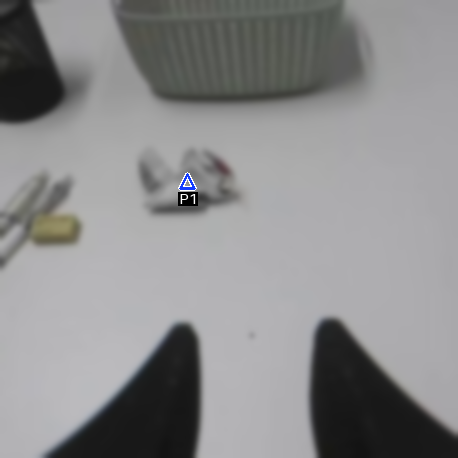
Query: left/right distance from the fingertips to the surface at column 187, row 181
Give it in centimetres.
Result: left: 4.9
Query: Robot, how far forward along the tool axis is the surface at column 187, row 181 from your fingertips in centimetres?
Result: 32.0
